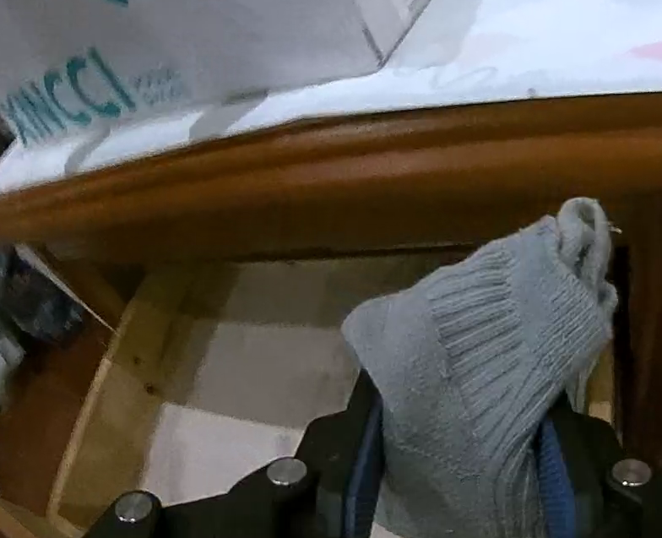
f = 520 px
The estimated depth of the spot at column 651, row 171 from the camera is 4.2 in.
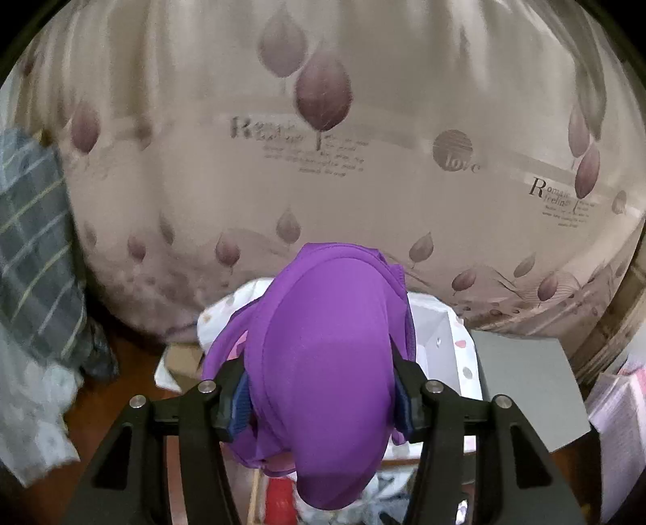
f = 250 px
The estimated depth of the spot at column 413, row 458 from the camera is 12.1 in.
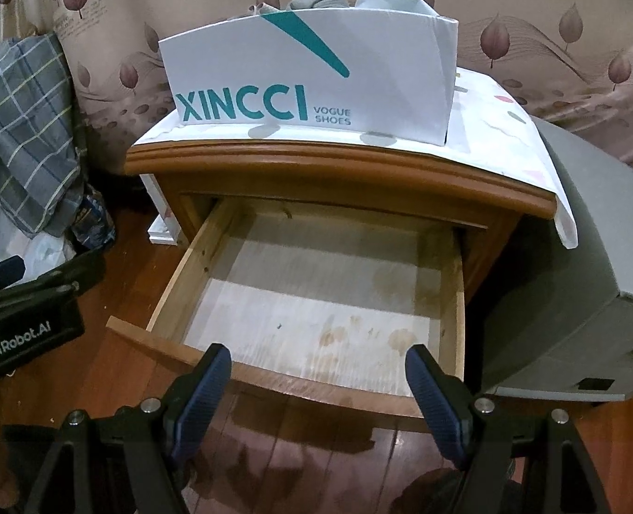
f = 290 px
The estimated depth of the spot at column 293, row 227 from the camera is 18.7 in.
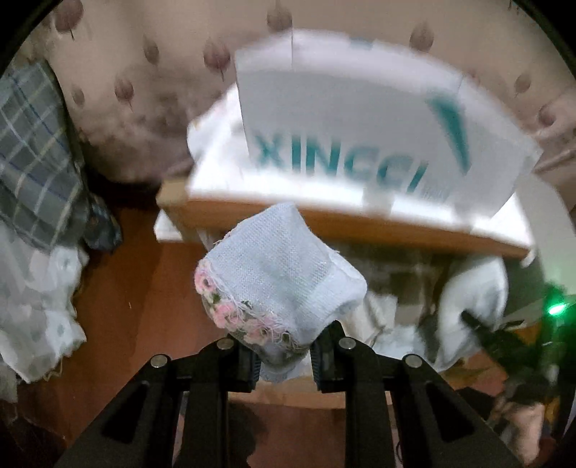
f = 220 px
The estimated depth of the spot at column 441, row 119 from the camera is 4.5 in.
